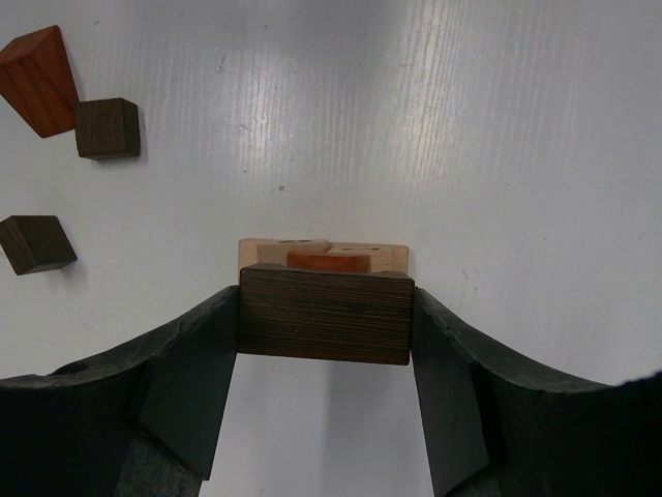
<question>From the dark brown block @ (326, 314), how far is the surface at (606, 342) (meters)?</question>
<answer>About 0.168 meters apart.</answer>
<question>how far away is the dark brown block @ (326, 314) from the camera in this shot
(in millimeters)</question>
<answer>It's roughly 136 millimeters from the lens.</answer>
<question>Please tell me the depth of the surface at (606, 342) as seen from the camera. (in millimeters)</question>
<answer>Close to 214 millimeters.</answer>
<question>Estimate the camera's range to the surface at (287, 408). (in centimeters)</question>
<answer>The surface at (287, 408) sits about 23.4 centimeters away.</answer>
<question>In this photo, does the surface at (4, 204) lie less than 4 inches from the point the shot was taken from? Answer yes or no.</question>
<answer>No.</answer>
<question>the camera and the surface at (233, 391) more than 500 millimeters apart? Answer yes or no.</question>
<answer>No.</answer>
